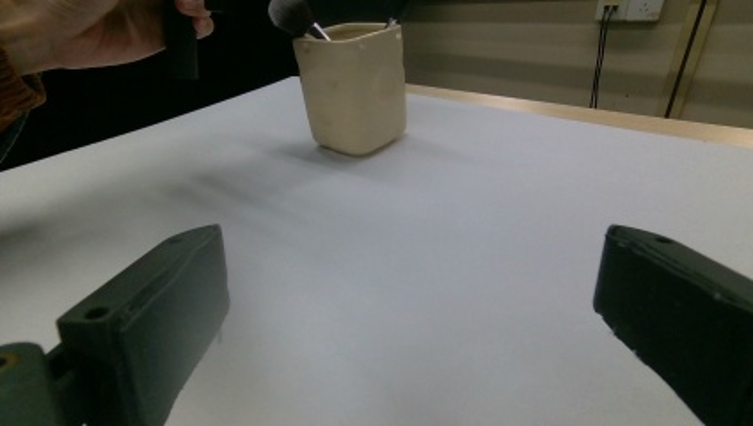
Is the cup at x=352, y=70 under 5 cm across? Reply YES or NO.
NO
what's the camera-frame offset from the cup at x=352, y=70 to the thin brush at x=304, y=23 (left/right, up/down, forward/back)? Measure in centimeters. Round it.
left 4 cm, up 5 cm, forward 2 cm
